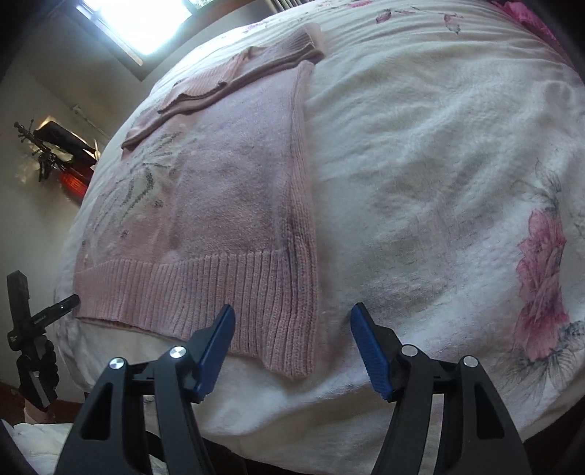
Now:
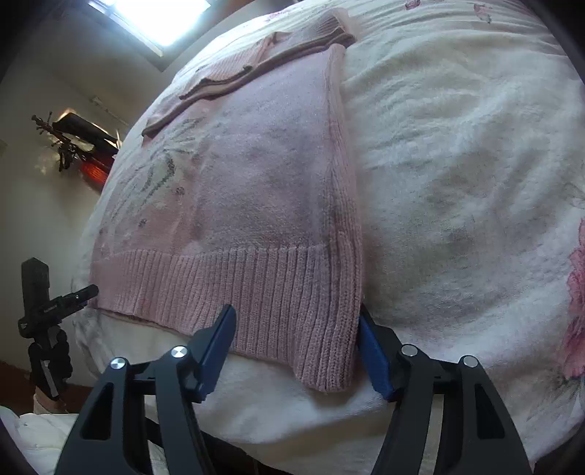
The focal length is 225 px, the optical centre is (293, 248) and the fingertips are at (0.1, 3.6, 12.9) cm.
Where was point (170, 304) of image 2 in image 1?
[152, 309]
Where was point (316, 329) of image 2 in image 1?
[281, 321]
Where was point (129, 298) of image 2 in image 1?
[113, 305]
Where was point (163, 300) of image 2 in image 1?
[145, 306]
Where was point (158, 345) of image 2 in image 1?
[142, 349]
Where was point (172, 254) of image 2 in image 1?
[153, 262]
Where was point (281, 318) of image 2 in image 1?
[250, 315]
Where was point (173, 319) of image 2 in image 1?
[155, 322]
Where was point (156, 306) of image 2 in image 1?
[139, 312]
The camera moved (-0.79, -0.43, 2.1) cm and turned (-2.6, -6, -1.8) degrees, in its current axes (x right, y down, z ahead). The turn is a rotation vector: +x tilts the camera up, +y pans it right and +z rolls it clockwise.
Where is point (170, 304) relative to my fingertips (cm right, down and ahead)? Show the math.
Match in image 1: (152, 309)
Lens distortion: too large to triangulate
Depth by eye ≈ 18.0 cm
Right of the camera ≈ -11.4 cm
Down from the camera ≈ 5.1 cm
From the fingertips = (right, down, depth) - fingertips = (-11.4, 5.1, 18.0) - (0.1, 3.6, 12.9) = (-11.5, 1.5, 5.1) cm
Between the fingers? no
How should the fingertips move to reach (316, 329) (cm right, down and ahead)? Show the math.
Match in image 1: (281, 321)
Lens distortion: small
With the camera's turn undone = (281, 321) rotated by (2.6, 6, 1.8) degrees = (302, 310)
Disparity in y = 310 - 329 = -19 px
Pixels from centre = 310 - 248 = 62 px
Depth = (focal length · move down - pixels from centre · move ahead) / disparity = (225 · (-0.43) - 62 · 2.1) / (-19) = (-96.75 - 130.2) / (-19) = -226.95 / (-19) = 11.9 cm
Right of the camera ≈ 1.3 cm
Down from the camera ≈ 4.5 cm
From the fingertips = (right, down, depth) - fingertips = (1.3, 4.5, 11.9) - (0.1, 3.6, 12.9) = (1.2, 0.9, -1.0) cm
Between the fingers? yes
